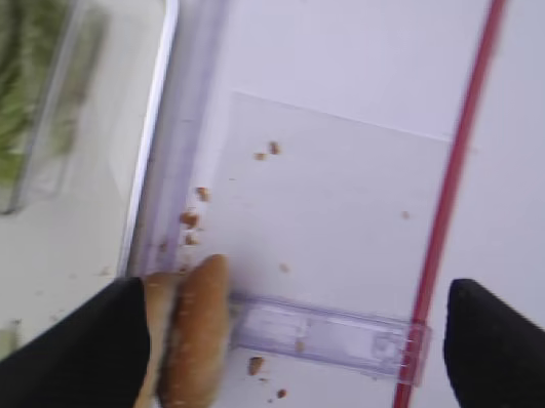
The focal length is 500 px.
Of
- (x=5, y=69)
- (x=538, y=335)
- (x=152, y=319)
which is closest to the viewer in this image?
(x=538, y=335)

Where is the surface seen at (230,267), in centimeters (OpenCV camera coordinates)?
(-2.7, 4.0, 32.5)

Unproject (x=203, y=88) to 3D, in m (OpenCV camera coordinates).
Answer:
(-0.043, -0.072, 0.313)

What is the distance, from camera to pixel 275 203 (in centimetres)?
31.8

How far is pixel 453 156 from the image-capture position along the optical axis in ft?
0.998

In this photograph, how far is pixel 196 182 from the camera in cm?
32.1

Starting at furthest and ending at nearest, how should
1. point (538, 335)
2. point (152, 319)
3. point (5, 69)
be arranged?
1. point (5, 69)
2. point (152, 319)
3. point (538, 335)

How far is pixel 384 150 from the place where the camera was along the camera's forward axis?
308mm

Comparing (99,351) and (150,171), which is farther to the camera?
(150,171)

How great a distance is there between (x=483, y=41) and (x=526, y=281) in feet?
0.492

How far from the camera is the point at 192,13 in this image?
30.7 cm

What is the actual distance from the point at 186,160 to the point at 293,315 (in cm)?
12.0

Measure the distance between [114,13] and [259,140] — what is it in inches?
4.67

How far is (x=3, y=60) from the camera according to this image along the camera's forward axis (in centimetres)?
30.1

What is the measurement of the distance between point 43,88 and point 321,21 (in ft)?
0.553

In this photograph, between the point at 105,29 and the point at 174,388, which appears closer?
the point at 174,388

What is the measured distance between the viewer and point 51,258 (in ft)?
1.094

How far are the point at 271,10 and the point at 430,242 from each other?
17.5 centimetres

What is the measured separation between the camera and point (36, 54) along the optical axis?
0.292 meters

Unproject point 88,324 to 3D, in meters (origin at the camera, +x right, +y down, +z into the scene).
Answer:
(-0.034, 0.022, 0.096)

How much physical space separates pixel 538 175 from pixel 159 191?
23.5 centimetres

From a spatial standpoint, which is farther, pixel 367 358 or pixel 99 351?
pixel 367 358

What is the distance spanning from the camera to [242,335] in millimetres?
329
